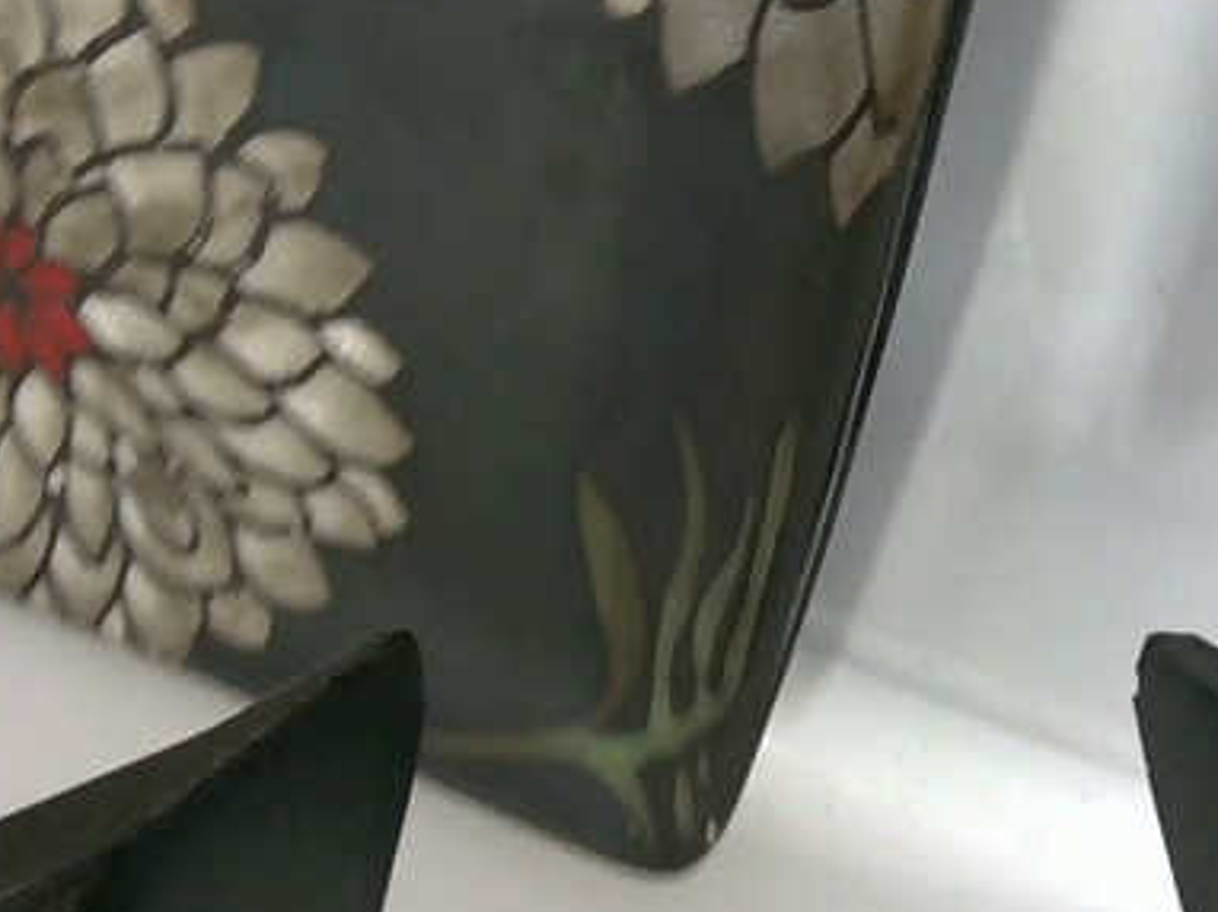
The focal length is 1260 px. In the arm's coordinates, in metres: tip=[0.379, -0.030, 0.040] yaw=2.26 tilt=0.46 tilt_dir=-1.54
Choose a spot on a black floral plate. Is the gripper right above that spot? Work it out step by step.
Black floral plate: pixel (339, 151)
Going straight down, the gripper lands at: (884, 491)
Error right in the picture ≈ -0.070 m
Error up in the picture ≈ 0.049 m
Picture right, in the arm's axes = (cos(yaw), sin(yaw)) = (cos(2.26), sin(2.26)) = (-0.636, 0.772)
Picture up, in the arm's axes = (-sin(yaw), cos(yaw)) = (-0.772, -0.636)
Move = error right × picture right + error up × picture up = -0.070 × (-0.636, 0.772) + 0.049 × (-0.772, -0.636) = (0.007, -0.085) m
Target = tip + move = (0.379, -0.030) + (0.007, -0.085) = (0.386, -0.115) m
Length of the move = √(0.007² + (-0.085)²) = 0.085 m
Lined up (within 0.02 m)? 0.085 ≥ 0.02, so no
